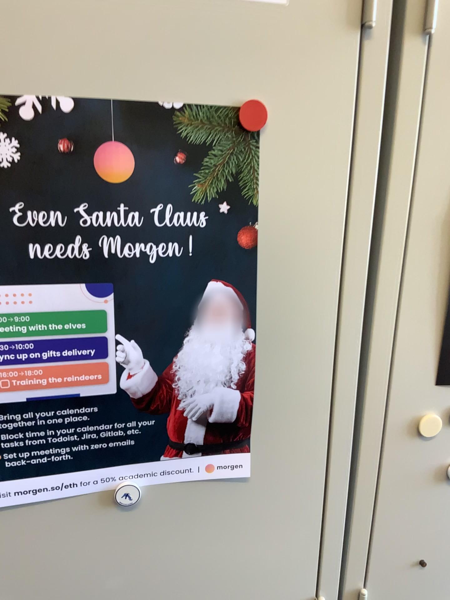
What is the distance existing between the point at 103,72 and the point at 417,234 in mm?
385

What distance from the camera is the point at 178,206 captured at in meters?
0.51

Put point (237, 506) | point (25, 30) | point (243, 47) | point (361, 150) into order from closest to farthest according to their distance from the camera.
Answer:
point (25, 30), point (243, 47), point (361, 150), point (237, 506)

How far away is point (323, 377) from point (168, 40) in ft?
1.33

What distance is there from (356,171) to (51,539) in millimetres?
541

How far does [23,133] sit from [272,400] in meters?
0.39

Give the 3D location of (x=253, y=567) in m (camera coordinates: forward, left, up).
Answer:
(0.65, -0.04, -0.36)

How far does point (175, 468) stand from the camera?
23.2 inches

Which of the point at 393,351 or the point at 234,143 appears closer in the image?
the point at 234,143

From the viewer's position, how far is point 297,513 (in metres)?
0.65

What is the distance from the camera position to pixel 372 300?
0.60 m

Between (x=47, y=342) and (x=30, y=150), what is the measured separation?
0.61 ft

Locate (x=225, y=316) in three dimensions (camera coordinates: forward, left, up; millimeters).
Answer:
(543, -1, -25)

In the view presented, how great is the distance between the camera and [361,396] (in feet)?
2.08

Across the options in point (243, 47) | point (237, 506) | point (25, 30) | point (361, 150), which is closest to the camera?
point (25, 30)

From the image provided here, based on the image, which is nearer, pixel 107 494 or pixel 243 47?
pixel 243 47

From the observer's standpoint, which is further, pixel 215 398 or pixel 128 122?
pixel 215 398

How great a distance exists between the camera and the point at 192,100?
492mm

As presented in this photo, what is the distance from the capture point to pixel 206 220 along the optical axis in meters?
0.52

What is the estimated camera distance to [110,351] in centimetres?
52

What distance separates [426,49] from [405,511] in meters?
0.58

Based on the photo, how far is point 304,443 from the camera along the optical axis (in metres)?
0.63

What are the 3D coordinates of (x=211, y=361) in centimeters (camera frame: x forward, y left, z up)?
(56, 1, -7)
